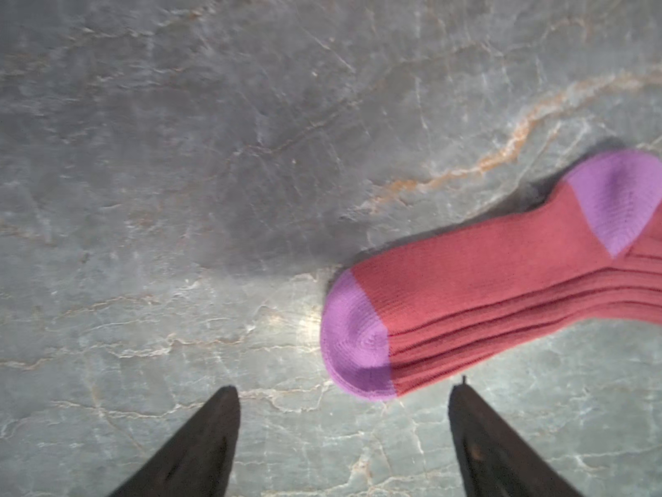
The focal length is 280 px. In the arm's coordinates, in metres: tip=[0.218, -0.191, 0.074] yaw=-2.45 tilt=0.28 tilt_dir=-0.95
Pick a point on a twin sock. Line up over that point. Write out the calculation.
Twin sock: at (623, 249)
Going straight down, the gripper lands at: (336, 324)
Error right in the image: about 0.144 m
Error up in the image: about 0.038 m
Image right, in the arm's axes = (cos(yaw), sin(yaw)) = (cos(-2.45), sin(-2.45)) = (-0.770, -0.638)
Image up, in the arm's axes = (-sin(yaw), cos(yaw)) = (0.638, -0.770)
Move = error right * image right + error up * image up = 0.144 * (-0.770, -0.638) + 0.038 * (0.638, -0.770) = (-0.087, -0.121) m
Target = tip + move = (0.218, -0.191) + (-0.087, -0.121) = (0.131, -0.312) m
Length of the move = sqrt((-0.087)^2 + (-0.121)^2) = 0.149 m
Lined up already (within 0.02 m)? 0.149 >= 0.02, so no
